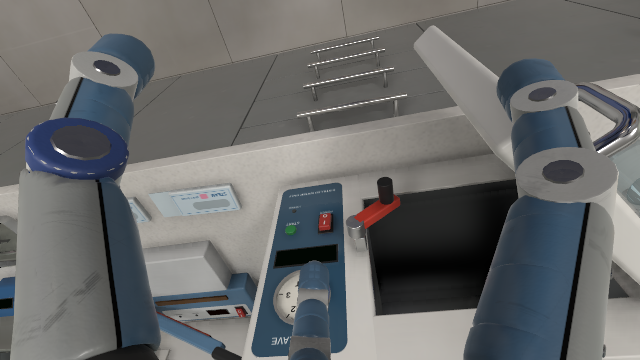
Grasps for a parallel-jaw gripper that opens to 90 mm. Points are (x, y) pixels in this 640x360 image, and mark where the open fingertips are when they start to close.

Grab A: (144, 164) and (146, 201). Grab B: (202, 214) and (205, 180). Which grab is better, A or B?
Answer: B

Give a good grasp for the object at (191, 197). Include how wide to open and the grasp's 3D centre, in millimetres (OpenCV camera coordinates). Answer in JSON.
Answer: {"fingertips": [[182, 182], [209, 215]], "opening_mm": 87, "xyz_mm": [-229, 37, 555]}

